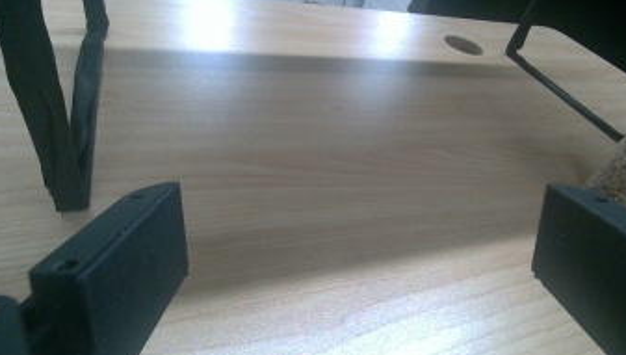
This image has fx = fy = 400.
Prompt: depth of the spot at pixel 422,179
A rough figure will do.
Response: About 27 centimeters.

Prompt: Is the spot at pixel 326,175 at a shallower depth than the spot at pixel 251,335? Answer yes or no.
Response: No.

Prompt: Estimate the depth separation of the spot at pixel 521,58 relative to the spot at pixel 339,350. A rough figure will do.
Response: About 30 centimeters.

Prompt: Pick the farther one: the spot at pixel 604,335 or the spot at pixel 214,144.
Response: The spot at pixel 214,144.

